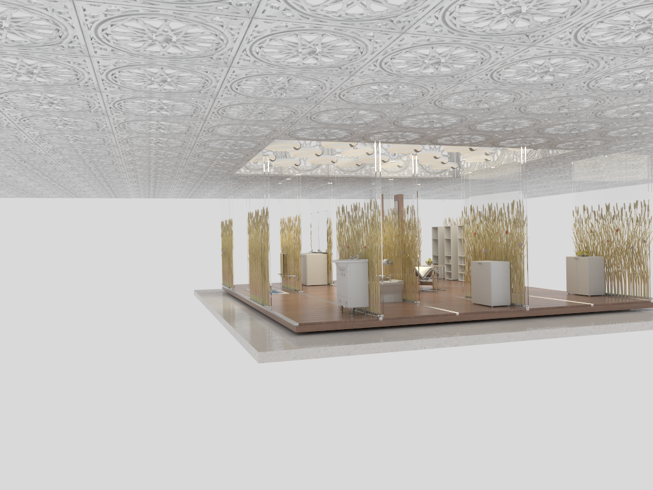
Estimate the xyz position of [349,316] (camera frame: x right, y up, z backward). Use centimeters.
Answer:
(33, -106, -832)

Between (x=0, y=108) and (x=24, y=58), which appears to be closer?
(x=24, y=58)

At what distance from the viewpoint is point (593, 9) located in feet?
13.8

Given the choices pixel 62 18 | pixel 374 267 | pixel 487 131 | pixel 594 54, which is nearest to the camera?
pixel 62 18

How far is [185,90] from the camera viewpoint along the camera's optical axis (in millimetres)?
6166

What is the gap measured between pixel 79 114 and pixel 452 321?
5881 mm

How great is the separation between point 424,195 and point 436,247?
5.62 m

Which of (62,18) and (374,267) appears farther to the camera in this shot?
(374,267)

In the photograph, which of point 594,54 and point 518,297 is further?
point 518,297

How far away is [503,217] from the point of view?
9.38 meters

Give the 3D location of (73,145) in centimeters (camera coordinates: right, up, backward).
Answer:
(-418, 165, -935)

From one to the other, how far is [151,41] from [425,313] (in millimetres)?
5541

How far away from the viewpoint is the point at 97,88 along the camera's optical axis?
6021mm

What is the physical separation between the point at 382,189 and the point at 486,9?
6.87 meters

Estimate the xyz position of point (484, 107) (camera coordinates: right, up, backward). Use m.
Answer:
(2.04, 1.76, -7.26)

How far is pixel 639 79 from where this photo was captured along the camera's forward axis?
6.10m

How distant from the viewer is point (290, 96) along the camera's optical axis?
6500 mm

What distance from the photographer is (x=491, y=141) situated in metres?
9.86

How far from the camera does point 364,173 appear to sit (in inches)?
335

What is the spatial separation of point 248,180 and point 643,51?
728cm

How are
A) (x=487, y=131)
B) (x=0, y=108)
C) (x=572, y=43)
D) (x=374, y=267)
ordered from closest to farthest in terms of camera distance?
(x=572, y=43)
(x=0, y=108)
(x=374, y=267)
(x=487, y=131)

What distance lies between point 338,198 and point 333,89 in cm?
358

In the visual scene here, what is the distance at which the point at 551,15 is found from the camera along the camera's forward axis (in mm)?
4297
